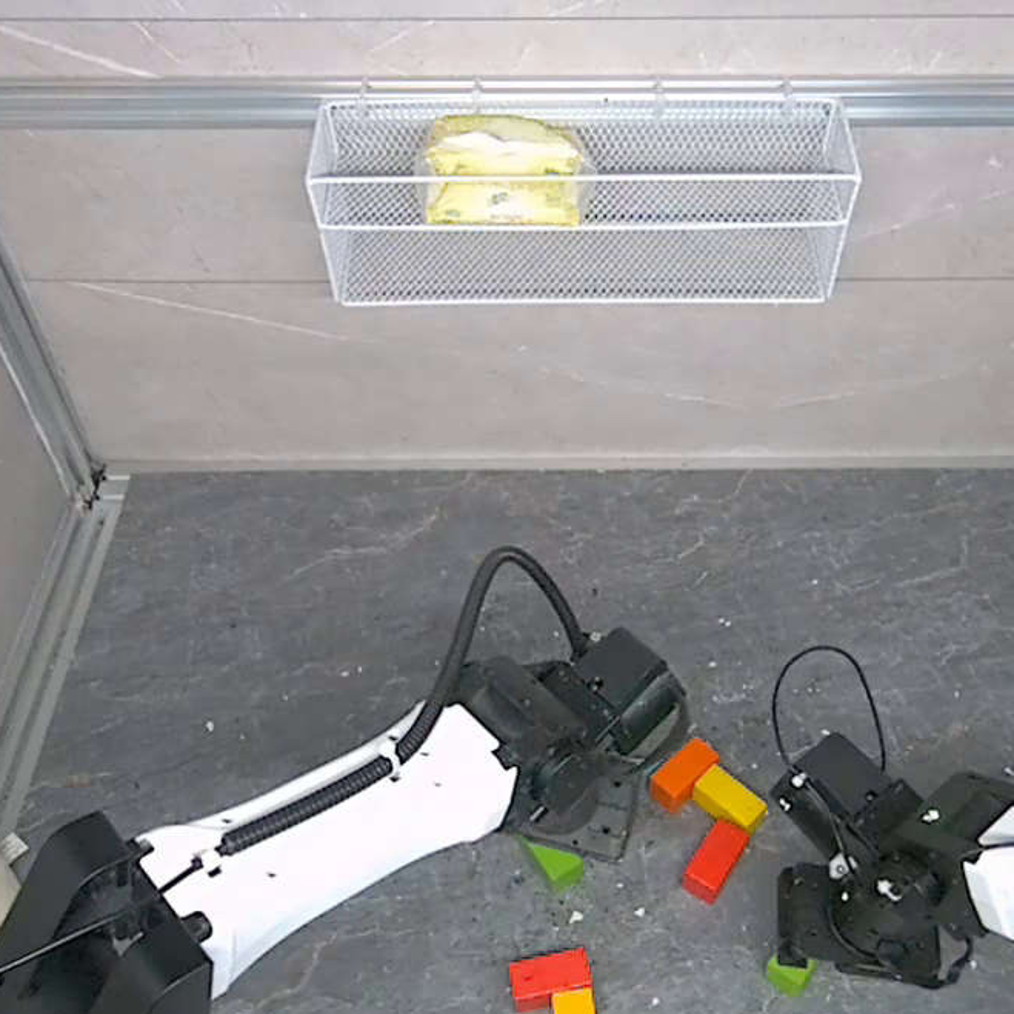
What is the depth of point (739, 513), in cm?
119.7
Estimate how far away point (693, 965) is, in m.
0.887
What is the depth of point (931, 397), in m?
1.205
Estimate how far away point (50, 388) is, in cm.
116.2
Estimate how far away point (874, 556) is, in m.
1.156
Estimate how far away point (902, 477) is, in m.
1.237
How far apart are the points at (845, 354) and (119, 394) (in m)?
0.773
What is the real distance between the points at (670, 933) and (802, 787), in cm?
26.1
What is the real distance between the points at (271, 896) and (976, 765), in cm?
72.1
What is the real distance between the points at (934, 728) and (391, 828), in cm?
65.9
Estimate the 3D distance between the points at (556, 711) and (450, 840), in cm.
9.0
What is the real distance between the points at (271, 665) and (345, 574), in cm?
12.5
